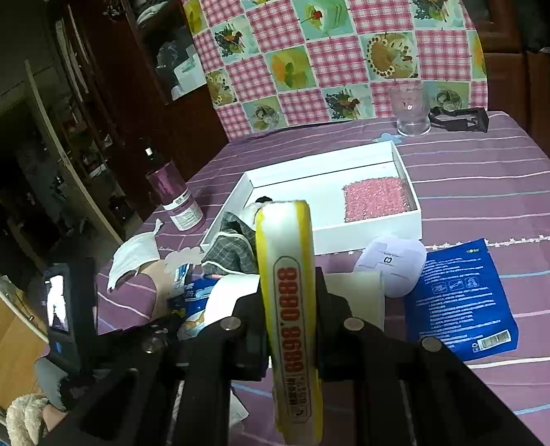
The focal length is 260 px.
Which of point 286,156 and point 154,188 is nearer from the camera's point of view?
point 154,188

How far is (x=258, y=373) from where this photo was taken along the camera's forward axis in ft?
0.224

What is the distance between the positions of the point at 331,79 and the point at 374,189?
1.238ft

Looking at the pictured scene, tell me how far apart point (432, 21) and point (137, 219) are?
250.3 centimetres

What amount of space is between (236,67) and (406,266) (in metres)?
0.648

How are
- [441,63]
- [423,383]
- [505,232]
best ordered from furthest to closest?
[441,63] → [505,232] → [423,383]

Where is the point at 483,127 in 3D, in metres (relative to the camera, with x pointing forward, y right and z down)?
(0.337, 0.391, -0.177)

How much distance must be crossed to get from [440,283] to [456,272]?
0.021 meters

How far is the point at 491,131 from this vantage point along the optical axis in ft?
1.097

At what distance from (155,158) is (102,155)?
1357mm

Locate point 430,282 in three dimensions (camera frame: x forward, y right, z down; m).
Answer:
(0.196, 0.140, 0.055)

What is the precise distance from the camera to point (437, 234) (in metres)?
0.238

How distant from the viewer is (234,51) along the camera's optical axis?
22.07 inches

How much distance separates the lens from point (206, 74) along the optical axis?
657mm

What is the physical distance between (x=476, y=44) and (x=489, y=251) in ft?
1.558

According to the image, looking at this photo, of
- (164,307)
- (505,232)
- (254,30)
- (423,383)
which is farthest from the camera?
(254,30)

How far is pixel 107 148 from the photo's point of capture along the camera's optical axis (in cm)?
125.9

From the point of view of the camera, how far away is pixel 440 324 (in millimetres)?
164

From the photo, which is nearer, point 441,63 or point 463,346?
point 463,346

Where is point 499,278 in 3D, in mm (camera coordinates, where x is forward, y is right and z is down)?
(161, 202, 54)

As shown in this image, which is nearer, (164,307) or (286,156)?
(164,307)

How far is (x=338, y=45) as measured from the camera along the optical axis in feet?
1.472

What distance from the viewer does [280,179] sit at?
0.457 m
